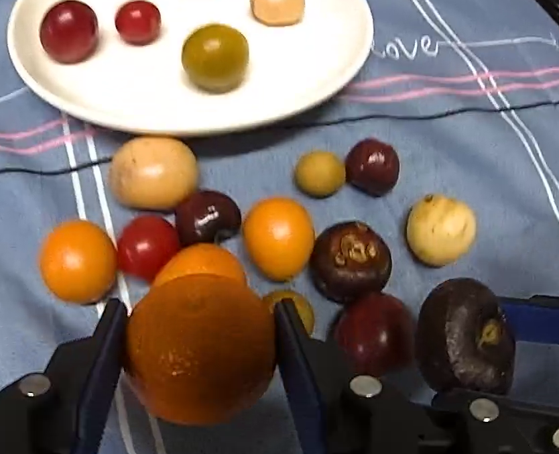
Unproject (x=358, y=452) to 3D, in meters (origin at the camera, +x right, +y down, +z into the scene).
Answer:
(0.017, 0.042, 0.069)

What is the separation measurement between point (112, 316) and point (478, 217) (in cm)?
22.2

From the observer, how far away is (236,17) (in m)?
0.275

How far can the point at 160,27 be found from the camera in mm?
259

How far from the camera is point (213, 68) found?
0.216m

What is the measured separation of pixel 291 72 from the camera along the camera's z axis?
258mm

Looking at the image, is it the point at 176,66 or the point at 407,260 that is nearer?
the point at 407,260

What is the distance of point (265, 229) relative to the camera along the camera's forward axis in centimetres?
18.6

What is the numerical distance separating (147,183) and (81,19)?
0.414ft

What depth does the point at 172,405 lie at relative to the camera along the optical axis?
3.85 inches

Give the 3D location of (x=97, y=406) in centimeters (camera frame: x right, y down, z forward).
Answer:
(-3.7, 3.9, 7.6)

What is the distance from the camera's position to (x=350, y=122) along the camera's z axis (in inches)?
9.94

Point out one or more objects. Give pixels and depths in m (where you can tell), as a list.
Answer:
- tan oval fruit [153,173]: 0.188 m
- white round plate [78,91]
- pale cream round fruit [441,229]: 0.201 m
- red tomato-like fruit [145,246]: 0.175 m
- large round orange [200,347]: 0.098 m

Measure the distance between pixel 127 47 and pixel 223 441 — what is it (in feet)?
0.807

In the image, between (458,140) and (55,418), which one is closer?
(55,418)

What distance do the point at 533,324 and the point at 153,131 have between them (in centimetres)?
19.2

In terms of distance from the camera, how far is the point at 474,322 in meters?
0.128

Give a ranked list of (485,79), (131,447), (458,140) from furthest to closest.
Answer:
1. (485,79)
2. (458,140)
3. (131,447)
